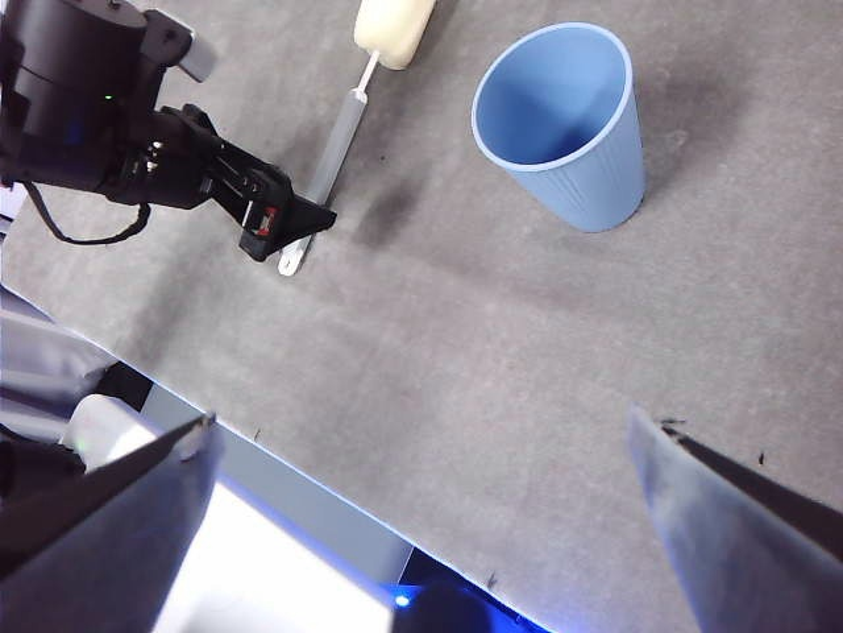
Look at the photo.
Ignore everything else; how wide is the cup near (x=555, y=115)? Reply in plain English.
In reality, the cup near (x=555, y=115) is 8.0 centimeters wide.
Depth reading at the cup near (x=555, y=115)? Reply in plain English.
The range from the camera to the cup near (x=555, y=115) is 36.5 centimeters.
